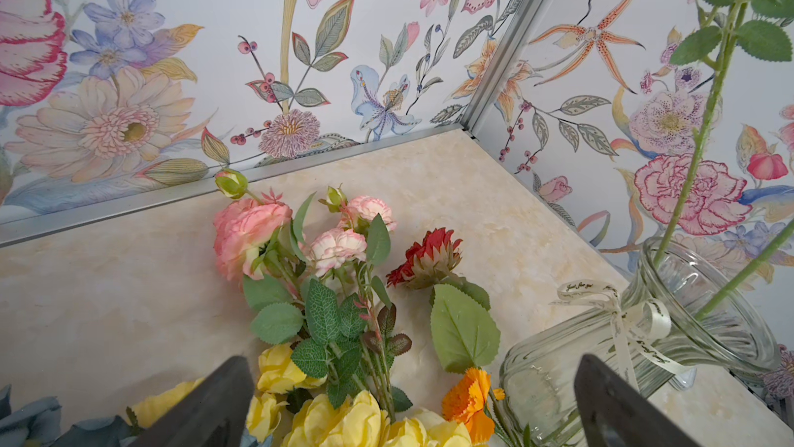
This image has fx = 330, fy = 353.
* **fingertip distance (the red bloom at column 434, row 257):** 27cm
* **the vase at column 710, row 343 offset from gripper (L/R):** right 18cm
* **gripper advance needed to reach the vase at column 710, row 343:** 8cm
